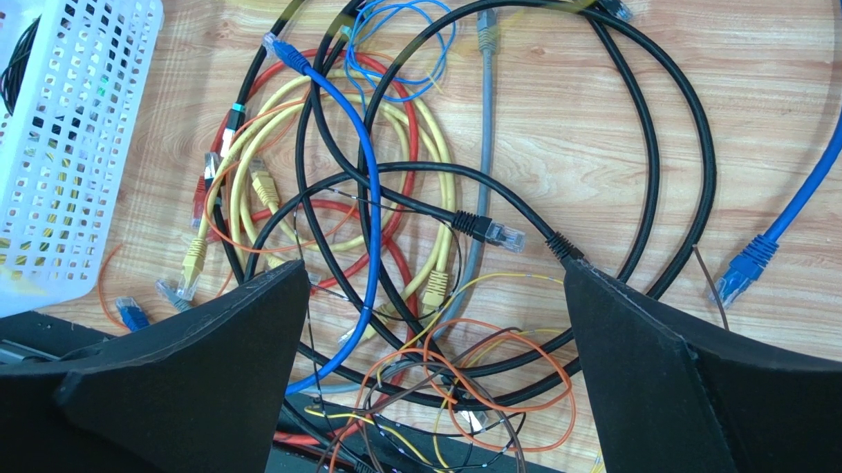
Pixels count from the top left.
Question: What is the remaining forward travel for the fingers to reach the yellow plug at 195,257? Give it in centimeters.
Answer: 9.6cm

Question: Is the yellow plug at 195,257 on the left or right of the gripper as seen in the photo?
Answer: Left

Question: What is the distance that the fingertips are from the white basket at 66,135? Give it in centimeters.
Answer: 32.6cm

